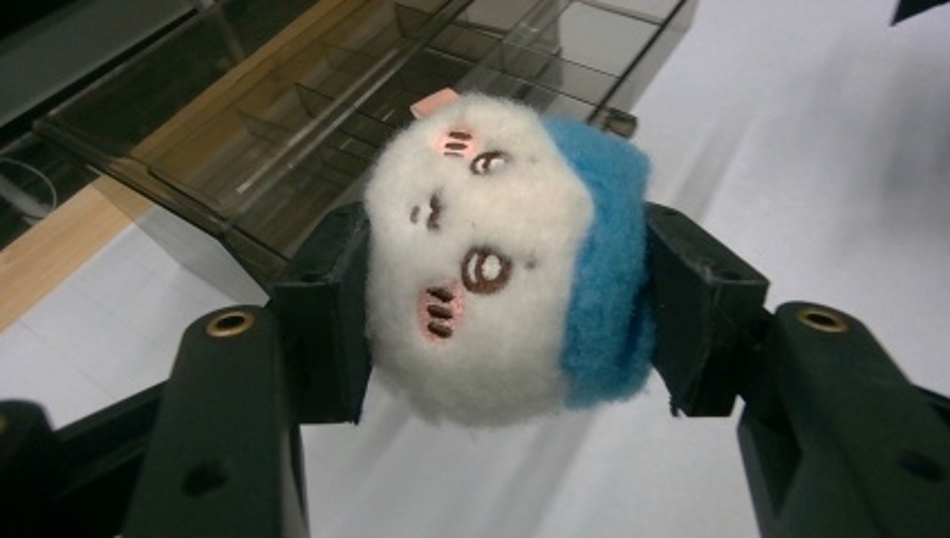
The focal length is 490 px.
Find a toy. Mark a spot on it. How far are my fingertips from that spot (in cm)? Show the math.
Where the fingertips would meet: pixel (496, 248), depth ≈ 10.8 cm
Toy: pixel (505, 258), depth ≈ 7.6 cm
Forward = object depth - fingertip depth = 7.6 - 10.8 = -3.2 cm
Right of the fingertips ≈ 0.0 cm
Down from the fingertips ≈ 0.3 cm
Straight-line distance = √(forward² + right² + down²) = √((-3.2)² + 0.0² + 0.3²) = 3.2 cm
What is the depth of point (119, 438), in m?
0.064
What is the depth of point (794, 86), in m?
0.310
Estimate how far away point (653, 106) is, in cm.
31.5
